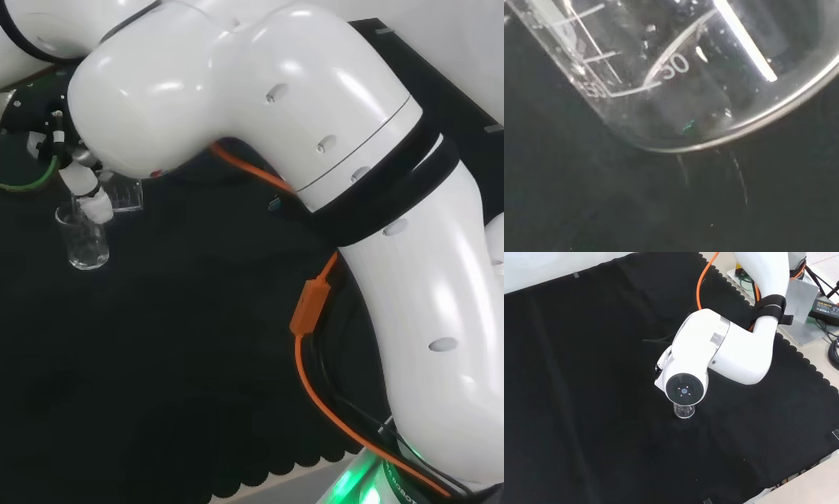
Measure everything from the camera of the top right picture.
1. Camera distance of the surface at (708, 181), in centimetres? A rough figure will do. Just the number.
32
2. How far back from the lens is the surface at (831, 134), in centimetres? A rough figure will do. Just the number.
36
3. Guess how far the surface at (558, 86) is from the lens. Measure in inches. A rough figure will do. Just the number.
11
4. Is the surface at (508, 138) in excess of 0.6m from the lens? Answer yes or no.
No.
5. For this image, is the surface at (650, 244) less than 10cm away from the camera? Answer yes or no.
No.
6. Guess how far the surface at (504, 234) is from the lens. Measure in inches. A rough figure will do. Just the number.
10
